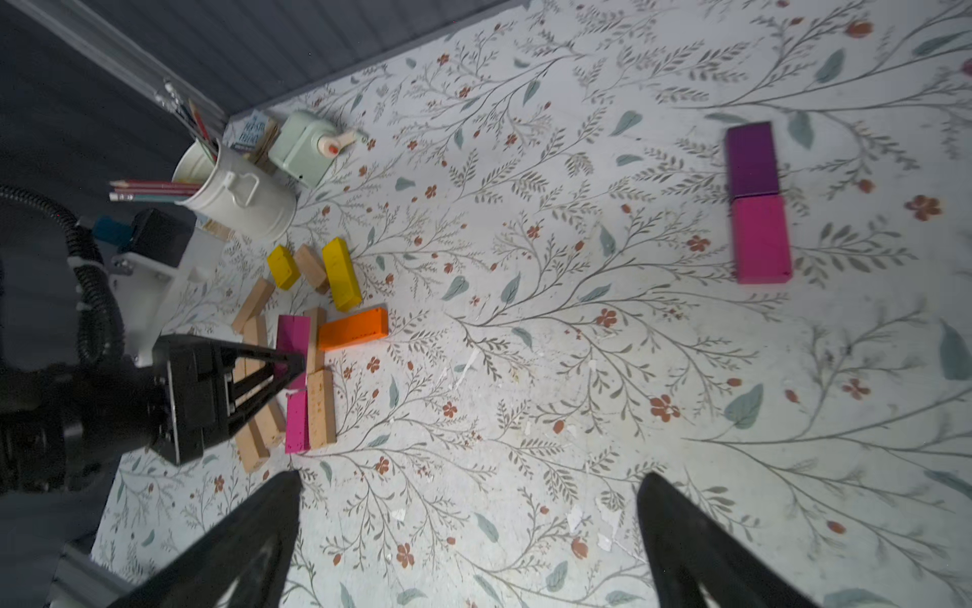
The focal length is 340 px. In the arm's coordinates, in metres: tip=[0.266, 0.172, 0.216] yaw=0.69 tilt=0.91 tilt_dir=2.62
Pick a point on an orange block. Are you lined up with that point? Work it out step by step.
Orange block: pixel (362, 328)
Spot straight below the gripper: (577, 459)
Offset right in the picture ≈ -0.218 m
Offset up in the picture ≈ 0.120 m
Picture right, in the arm's axes = (cos(yaw), sin(yaw)) = (cos(0.69), sin(0.69)) = (0.771, 0.637)
Picture up, in the arm's axes = (-sin(yaw), cos(yaw)) = (-0.637, 0.771)
Move = offset right × picture right + offset up × picture up = -0.218 × (0.771, 0.637) + 0.120 × (-0.637, 0.771) = (-0.245, -0.046) m
New position = tip + move = (0.266, 0.172) + (-0.245, -0.046) = (0.021, 0.126) m
Length of the move = √((-0.245)² + (-0.046)²) = 0.249 m
Lined up (within 0.02 m)? 0.249 ≥ 0.02, so no
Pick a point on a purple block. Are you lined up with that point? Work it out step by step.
Purple block: pixel (751, 153)
Spot straight below the gripper: (577, 459)
Offset right in the picture ≈ 0.157 m
Offset up in the picture ≈ 0.211 m
Picture right, in the arm's axes = (cos(yaw), sin(yaw)) = (cos(0.69), sin(0.69)) = (0.771, 0.637)
Picture up, in the arm's axes = (-sin(yaw), cos(yaw)) = (-0.637, 0.771)
Move = offset right × picture right + offset up × picture up = 0.157 × (0.771, 0.637) + 0.211 × (-0.637, 0.771) = (-0.013, 0.263) m
New position = tip + move = (0.266, 0.172) + (-0.013, 0.263) = (0.253, 0.435) m
Length of the move = √((-0.013)² + 0.263²) = 0.263 m
Lined up (within 0.02 m)? 0.263 ≥ 0.02, so no
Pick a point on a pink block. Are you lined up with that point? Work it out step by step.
Pink block: pixel (761, 237)
Spot straight below the gripper: (577, 459)
Offset right in the picture ≈ 0.147 m
Offset up in the picture ≈ 0.144 m
Picture right, in the arm's axes = (cos(yaw), sin(yaw)) = (cos(0.69), sin(0.69)) = (0.771, 0.637)
Picture up, in the arm's axes = (-sin(yaw), cos(yaw)) = (-0.637, 0.771)
Move = offset right × picture right + offset up × picture up = 0.147 × (0.771, 0.637) + 0.144 × (-0.637, 0.771) = (0.022, 0.205) m
New position = tip + move = (0.266, 0.172) + (0.022, 0.205) = (0.288, 0.377) m
Length of the move = √(0.022² + 0.205²) = 0.206 m
Lined up (within 0.02 m)? 0.206 ≥ 0.02, so no
